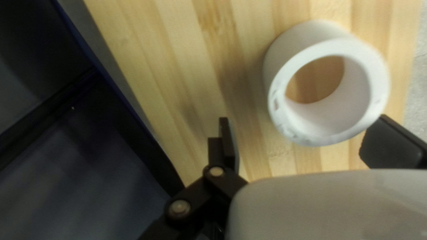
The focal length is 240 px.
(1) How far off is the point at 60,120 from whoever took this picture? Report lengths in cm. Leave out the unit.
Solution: 36
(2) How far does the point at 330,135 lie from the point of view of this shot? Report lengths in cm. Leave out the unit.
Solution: 14
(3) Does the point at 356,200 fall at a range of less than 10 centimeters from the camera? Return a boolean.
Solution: true
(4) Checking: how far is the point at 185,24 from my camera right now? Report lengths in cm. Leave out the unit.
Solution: 15
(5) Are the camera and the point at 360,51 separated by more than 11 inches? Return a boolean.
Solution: false
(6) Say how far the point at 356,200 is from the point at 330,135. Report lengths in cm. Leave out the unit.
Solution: 8
